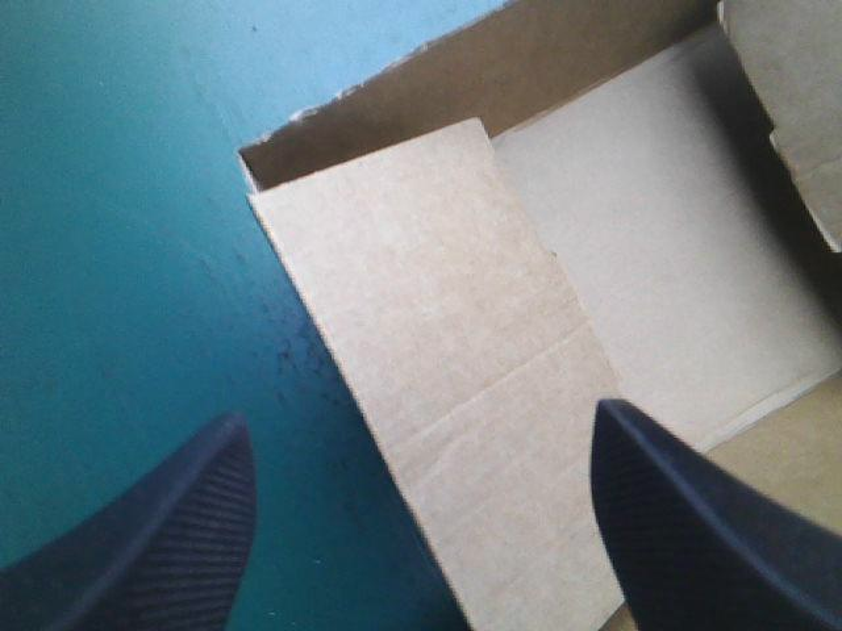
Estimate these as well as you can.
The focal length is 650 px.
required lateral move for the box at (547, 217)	right
